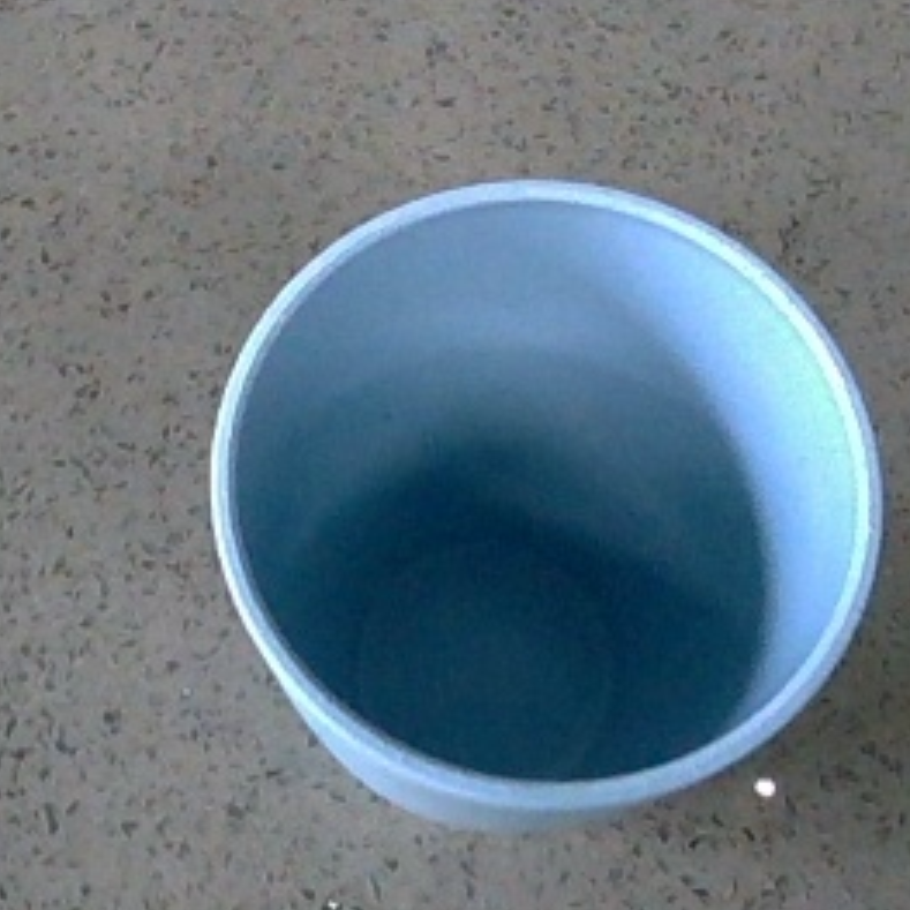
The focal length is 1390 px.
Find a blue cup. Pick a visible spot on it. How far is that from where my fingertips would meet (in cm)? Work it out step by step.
Where the fingertips would meet: at (538, 801), depth ≈ 10.2 cm
Blue cup: at (544, 455), depth ≈ 23.2 cm
Ahead = object depth - fingertip depth = 23.2 - 10.2 = 13.0 cm
Right of the fingertips ≈ 1.3 cm
Down from the fingertips ≈ -3.1 cm
Total distance = √(ahead² + right² + down²) = √(13.0² + 1.3² + (-3.1)²) = 13.4 cm
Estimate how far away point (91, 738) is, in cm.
25.1
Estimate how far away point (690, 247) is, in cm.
17.4
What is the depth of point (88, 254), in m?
0.29
